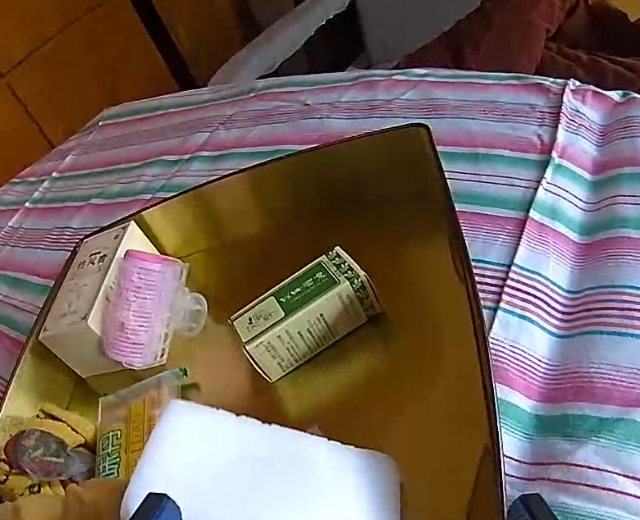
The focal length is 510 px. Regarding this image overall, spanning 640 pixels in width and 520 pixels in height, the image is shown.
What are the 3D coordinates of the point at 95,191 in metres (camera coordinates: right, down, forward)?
(-0.268, -0.092, 0.565)

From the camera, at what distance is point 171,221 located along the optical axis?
1.170 feet

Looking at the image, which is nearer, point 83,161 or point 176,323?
point 176,323

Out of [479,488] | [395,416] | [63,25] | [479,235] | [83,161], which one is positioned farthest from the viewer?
[63,25]

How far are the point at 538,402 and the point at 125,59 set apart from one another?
116.7cm

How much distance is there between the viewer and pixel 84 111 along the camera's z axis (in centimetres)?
100.5

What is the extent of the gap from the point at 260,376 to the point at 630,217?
23.5 cm

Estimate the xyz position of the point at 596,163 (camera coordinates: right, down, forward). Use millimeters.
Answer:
(191, -76, 314)

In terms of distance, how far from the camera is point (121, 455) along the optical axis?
0.229 meters

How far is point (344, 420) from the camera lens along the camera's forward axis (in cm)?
23.3

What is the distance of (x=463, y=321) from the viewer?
0.248 meters

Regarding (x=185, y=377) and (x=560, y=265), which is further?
(x=185, y=377)

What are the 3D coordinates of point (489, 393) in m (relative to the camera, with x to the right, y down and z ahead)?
(0.058, 0.044, 0.160)

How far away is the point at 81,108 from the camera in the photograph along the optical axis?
996mm

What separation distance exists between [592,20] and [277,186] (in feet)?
1.365

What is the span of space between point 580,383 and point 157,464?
0.599 feet

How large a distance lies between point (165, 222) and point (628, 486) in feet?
1.083

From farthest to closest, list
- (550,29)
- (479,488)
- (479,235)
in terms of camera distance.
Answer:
(550,29)
(479,235)
(479,488)

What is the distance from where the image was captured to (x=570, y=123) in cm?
34.0

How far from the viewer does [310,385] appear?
10.01 inches

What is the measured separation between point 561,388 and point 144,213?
0.965ft

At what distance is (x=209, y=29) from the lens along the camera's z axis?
126.6 cm
